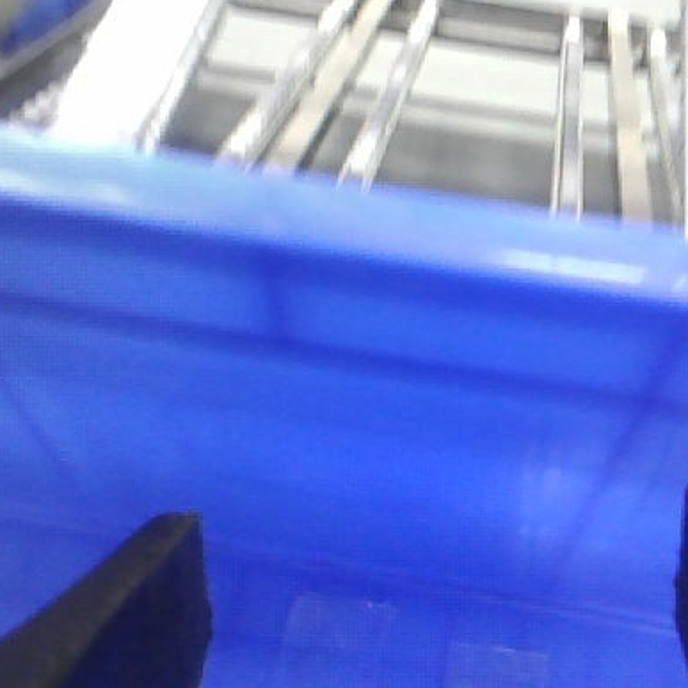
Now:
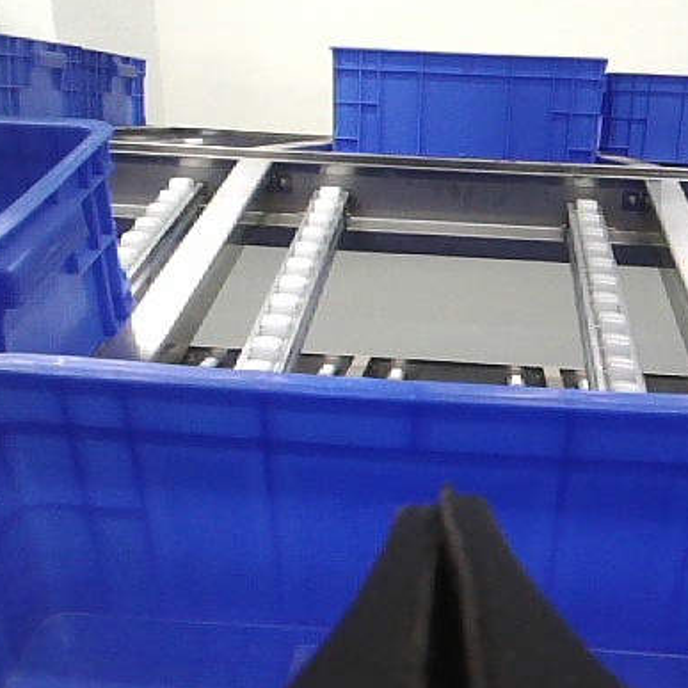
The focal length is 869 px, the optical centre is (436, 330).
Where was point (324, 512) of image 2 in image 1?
[108, 414]
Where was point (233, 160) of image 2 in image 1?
out of view
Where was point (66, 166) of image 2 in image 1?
out of view
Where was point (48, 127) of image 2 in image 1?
out of view
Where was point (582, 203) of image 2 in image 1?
out of view
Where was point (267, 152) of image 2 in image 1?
out of view
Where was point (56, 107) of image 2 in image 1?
out of view
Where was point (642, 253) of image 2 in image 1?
out of view
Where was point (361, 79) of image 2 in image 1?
out of view
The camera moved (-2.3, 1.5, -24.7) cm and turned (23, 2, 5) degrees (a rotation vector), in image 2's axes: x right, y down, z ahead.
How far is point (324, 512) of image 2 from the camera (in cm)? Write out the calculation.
Same point in image 1: (108, 414)
Lens distortion: small
Corrected for the turn = (108, 414) rotated by (-23, -2, -5) degrees = (50, 843)
Disparity in y = 843 - 512 = 331 px
Pixels from centre = 843 - 330 = 513 px
Depth = (focal length * move down - pixels from centre * move ahead) / disparity = (869 * 1.5 - 513 * (-24.7)) / 331 = (1303.5 - (-12671.1)) / 331 = 13974.6 / 331 = 42.2 cm
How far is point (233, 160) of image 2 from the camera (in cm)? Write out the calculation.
Same point in image 1: out of view, so can't triangulate
Depth: about 101.0 cm
